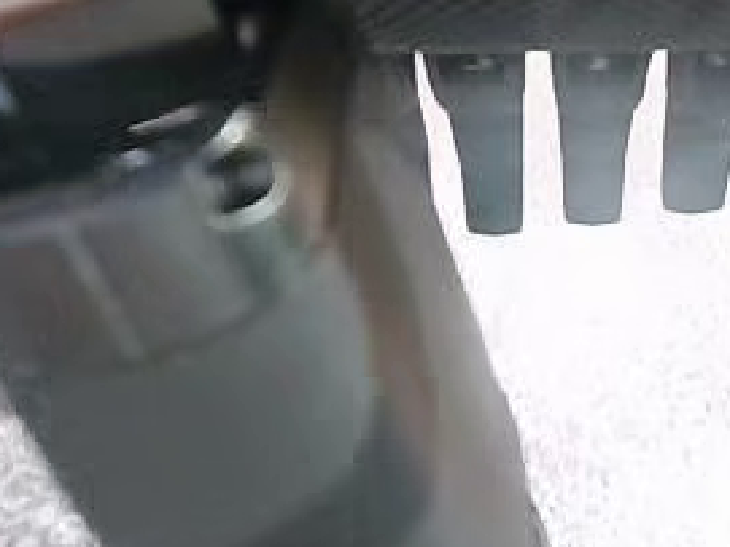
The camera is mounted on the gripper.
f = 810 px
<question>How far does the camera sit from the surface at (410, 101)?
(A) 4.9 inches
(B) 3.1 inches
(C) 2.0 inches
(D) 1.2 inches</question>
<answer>(B)</answer>
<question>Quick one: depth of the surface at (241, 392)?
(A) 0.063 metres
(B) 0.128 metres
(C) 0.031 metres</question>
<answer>(A)</answer>
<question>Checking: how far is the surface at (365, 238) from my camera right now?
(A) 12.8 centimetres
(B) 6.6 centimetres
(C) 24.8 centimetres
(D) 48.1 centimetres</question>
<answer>(B)</answer>
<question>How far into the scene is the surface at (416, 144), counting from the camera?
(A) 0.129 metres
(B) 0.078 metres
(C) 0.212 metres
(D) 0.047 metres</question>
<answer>(B)</answer>
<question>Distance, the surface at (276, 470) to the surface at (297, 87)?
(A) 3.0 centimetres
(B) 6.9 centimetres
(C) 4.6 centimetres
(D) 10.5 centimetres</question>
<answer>(A)</answer>
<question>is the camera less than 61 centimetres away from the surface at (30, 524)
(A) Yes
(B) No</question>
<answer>(A)</answer>
